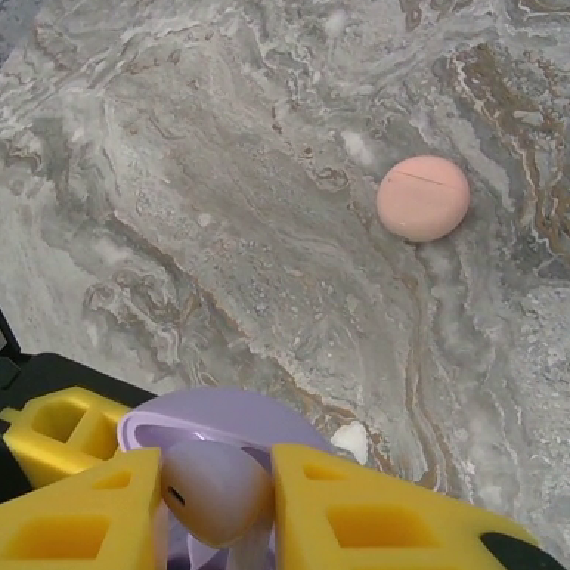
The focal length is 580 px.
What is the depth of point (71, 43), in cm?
57.8
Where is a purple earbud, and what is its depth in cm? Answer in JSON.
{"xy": [213, 482], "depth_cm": 8.3}
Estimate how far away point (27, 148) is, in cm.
54.6
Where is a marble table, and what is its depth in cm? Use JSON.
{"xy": [225, 167], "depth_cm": 41.6}
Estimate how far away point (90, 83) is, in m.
0.535
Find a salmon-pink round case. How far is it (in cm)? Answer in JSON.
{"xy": [424, 197], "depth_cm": 31.2}
